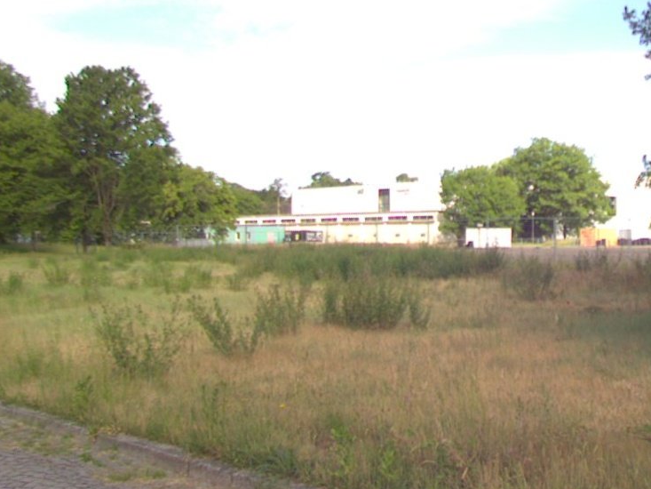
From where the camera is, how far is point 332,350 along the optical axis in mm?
10834

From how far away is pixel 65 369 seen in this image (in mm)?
9243

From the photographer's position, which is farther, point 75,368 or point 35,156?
point 35,156

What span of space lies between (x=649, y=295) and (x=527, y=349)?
6700 millimetres

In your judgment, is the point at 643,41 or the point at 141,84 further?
the point at 141,84

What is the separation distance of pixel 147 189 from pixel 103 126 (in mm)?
4241

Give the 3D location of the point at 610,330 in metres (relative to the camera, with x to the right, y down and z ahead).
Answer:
(3.53, 1.04, 10.59)

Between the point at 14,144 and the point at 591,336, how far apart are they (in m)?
60.2

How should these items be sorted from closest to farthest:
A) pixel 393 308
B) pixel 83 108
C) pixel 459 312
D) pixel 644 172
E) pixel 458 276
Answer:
pixel 644 172 < pixel 393 308 < pixel 459 312 < pixel 458 276 < pixel 83 108

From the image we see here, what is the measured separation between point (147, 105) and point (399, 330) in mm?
48536

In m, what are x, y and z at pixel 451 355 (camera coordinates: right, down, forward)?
(1.41, 1.18, 9.69)

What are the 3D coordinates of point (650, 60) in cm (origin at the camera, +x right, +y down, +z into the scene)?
(386, -212, 1003)

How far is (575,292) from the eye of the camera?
1734cm

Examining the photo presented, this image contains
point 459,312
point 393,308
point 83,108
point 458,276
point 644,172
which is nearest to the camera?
point 644,172

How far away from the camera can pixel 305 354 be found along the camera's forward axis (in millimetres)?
10874

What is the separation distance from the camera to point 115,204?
57295mm

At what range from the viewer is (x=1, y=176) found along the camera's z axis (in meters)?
62.9

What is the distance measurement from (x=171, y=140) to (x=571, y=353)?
49593mm

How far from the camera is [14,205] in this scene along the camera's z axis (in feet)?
207

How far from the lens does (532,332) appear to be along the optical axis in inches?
447

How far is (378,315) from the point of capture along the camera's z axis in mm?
12640

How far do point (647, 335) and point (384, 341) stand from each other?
3391 millimetres

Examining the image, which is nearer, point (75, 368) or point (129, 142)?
point (75, 368)
